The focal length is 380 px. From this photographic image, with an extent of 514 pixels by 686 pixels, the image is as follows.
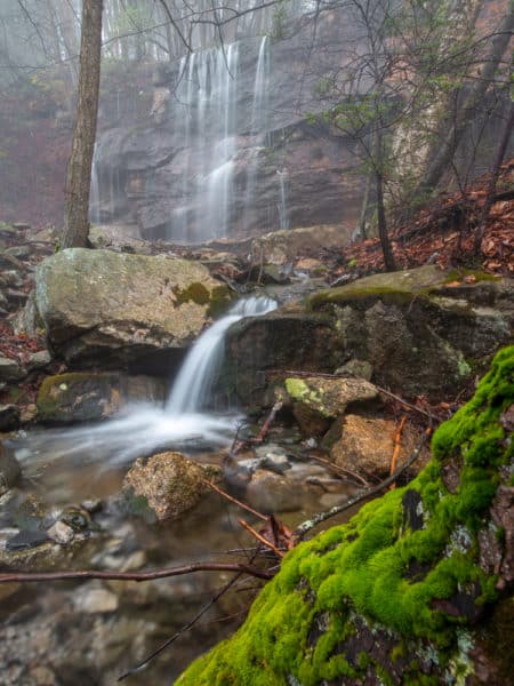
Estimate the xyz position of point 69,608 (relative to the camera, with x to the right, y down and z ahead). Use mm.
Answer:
(-1155, 1632, 2352)

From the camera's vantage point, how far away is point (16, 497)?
3527 millimetres

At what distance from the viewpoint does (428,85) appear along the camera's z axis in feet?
18.3

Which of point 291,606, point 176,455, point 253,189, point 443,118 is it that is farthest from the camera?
point 253,189

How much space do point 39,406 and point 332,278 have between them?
19.3 feet

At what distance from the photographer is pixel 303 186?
46.2 ft

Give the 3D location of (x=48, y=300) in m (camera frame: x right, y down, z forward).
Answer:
(-3.02, -0.62, 5.54)

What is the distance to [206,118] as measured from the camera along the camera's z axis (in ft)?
59.5

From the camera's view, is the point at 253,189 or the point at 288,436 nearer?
the point at 288,436

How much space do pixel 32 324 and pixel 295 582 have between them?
7.03 m

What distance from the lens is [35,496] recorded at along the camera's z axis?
3557 mm

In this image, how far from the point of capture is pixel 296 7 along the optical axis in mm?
18750

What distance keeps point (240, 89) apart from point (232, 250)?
8.90 meters

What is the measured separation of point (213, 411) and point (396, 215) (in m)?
5.24

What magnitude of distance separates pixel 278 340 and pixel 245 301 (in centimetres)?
212

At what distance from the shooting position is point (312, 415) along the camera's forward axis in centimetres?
433

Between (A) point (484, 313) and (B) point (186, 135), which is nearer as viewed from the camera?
(A) point (484, 313)

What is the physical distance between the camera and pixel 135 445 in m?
4.79

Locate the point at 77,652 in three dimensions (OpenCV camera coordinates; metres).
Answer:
(-0.98, 1.68, 2.08)

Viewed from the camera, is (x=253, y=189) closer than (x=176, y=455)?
No

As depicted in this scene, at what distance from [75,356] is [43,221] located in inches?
640

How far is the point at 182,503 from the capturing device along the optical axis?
3.18 m

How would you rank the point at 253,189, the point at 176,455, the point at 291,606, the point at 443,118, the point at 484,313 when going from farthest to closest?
1. the point at 253,189
2. the point at 443,118
3. the point at 484,313
4. the point at 176,455
5. the point at 291,606
